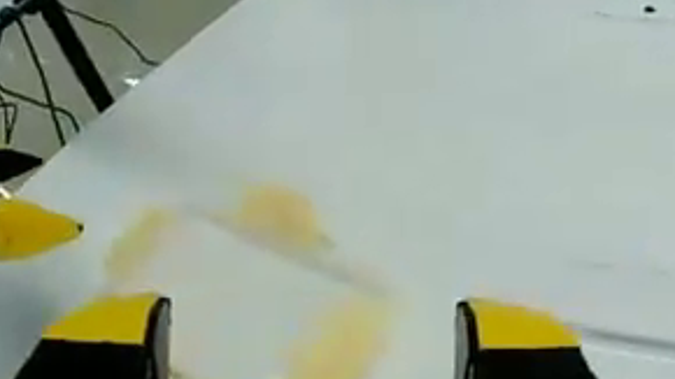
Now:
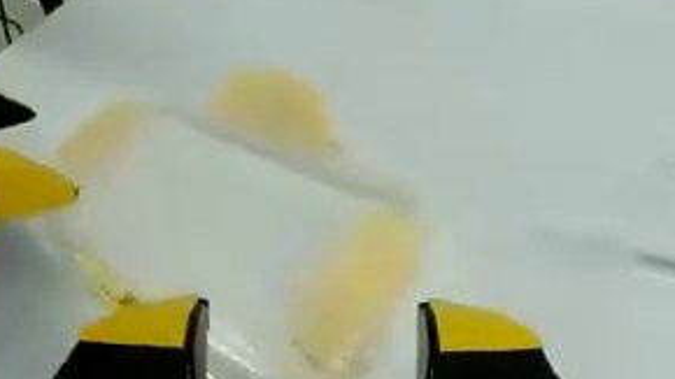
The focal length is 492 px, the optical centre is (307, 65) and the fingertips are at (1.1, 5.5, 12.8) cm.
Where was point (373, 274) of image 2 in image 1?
[354, 345]
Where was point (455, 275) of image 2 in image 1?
[420, 346]
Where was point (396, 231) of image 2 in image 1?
[375, 311]
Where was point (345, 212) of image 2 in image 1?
[336, 297]
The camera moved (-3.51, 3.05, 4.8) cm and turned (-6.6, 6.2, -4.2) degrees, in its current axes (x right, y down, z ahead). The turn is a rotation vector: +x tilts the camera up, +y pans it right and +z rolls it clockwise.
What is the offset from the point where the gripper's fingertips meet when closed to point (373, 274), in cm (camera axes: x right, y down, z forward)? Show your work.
Match in image 1: (354, 345)
Lens distortion: large, but it has little effect on this depth
Without the rotation = (354, 345) rotated by (6.6, -6.2, 4.2) degrees = (282, 274)
Disparity in x = 282 − 373 = -91 px
Pixels from centre = 282 − 307 = -25 px
Depth = (focal length × move right − pixels from centre × move ahead) / disparity = (492 × (-3.51) − (-25) × 4.8) / (-91) = (-1726.92 − (-120)) / (-91) = -1606.92 / (-91) = 17.7 cm
Right of the camera ≈ 2.6 cm
Down from the camera ≈ 8.1 cm
From the fingertips = (right, down, depth) − fingertips = (2.6, 8.1, 17.7) − (1.1, 5.5, 12.8) = (1.5, 2.6, 4.9) cm
Would the fingertips close on that exact spot? no
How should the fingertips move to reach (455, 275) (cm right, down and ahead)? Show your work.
Match in image 1: (420, 346)
Lens distortion: large, but it has little effect on this depth
Without the rotation = (420, 346) rotated by (6.6, -6.2, 4.2) degrees = (343, 276)
Disparity in x = 343 − 455 = -112 px
Pixels from centre = 343 − 307 = 36 px
Depth = (focal length × move right − pixels from centre × move ahead) / disparity = (492 × (-3.51) − 36 × 4.8) / (-112) = (-1726.92 − 172.8) / (-112) = -1899.72 / (-112) = 17.0 cm
Right of the camera ≈ 5.6 cm
Down from the camera ≈ 8.0 cm
From the fingertips = (right, down, depth) − fingertips = (5.6, 8.0, 17.0) − (1.1, 5.5, 12.8) = (4.5, 2.5, 4.2) cm
Would the fingertips close on that exact spot? no
